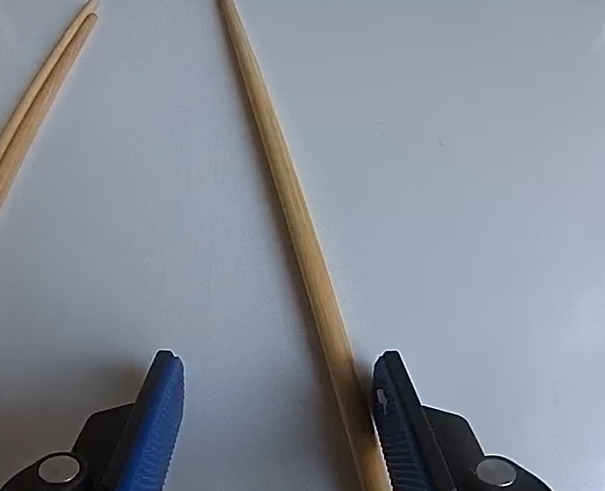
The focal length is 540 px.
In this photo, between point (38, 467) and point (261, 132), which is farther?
point (261, 132)

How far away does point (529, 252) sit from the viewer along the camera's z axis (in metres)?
0.141

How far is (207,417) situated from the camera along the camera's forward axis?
12.6 centimetres

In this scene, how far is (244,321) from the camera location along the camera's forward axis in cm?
13.7

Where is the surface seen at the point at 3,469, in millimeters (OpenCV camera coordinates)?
(-80, 61, 120)

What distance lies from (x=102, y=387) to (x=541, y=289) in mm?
120

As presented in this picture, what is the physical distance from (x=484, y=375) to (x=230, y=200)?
0.280ft

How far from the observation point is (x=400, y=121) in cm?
16.5

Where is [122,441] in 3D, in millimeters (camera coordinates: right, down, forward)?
(-31, 34, 85)

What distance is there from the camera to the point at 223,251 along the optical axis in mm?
147

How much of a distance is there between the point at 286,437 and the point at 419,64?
5.06 inches

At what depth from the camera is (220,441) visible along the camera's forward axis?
12.3 cm

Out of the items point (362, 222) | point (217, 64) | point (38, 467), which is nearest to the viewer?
point (38, 467)

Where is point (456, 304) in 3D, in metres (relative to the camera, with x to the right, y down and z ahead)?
(0.040, 0.015, 0.136)

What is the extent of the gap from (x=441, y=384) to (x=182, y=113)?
0.116m

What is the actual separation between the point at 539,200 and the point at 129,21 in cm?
16.9

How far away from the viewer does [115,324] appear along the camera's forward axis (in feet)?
0.455

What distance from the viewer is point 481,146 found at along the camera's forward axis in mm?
158

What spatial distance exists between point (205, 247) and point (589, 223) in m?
0.113

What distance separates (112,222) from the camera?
0.505 ft

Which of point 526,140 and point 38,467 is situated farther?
point 526,140

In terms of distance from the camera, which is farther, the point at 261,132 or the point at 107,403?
the point at 261,132

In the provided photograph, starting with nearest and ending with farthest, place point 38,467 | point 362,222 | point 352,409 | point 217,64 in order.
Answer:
point 38,467 → point 352,409 → point 362,222 → point 217,64
